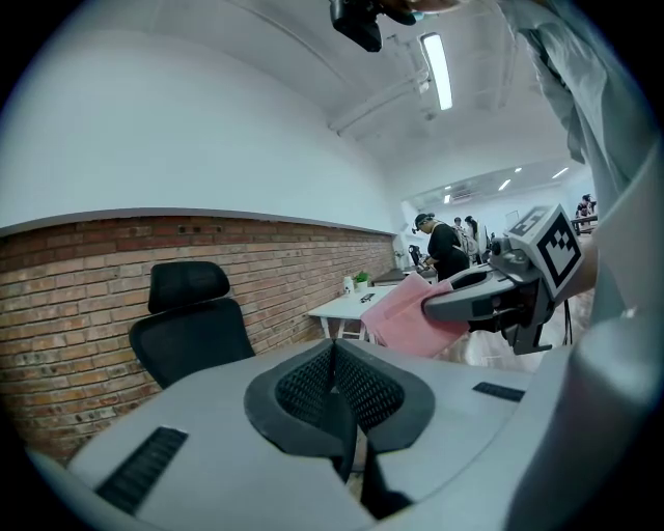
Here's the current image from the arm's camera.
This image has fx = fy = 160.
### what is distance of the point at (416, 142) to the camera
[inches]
96.4 in

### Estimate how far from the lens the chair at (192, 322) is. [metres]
0.599 m

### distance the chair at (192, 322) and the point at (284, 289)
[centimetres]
68.1 cm

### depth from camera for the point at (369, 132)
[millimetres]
2194 mm

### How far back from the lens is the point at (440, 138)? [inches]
85.2 in

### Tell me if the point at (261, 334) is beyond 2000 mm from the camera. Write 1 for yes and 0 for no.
0

